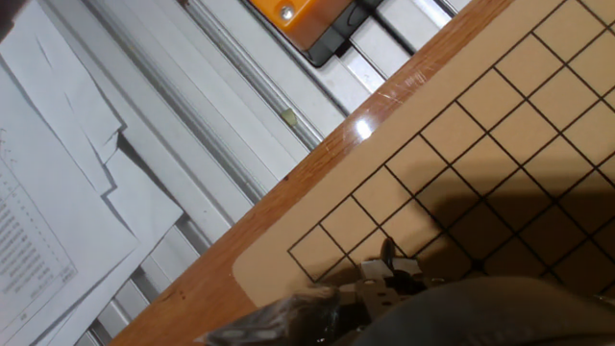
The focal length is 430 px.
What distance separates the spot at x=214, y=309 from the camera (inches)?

The camera is 9.9 in from the spot at x=214, y=309.

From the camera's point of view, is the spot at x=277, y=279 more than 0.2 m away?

yes

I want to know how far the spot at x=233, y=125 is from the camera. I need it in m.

Around 0.251 m.

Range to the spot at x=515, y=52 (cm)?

Its depth is about 21.3 cm.

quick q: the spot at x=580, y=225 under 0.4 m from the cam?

yes

